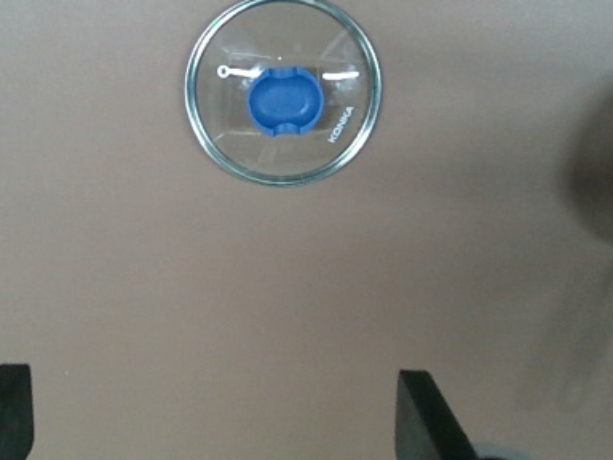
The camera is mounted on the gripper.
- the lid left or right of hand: right
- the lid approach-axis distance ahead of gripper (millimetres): 342
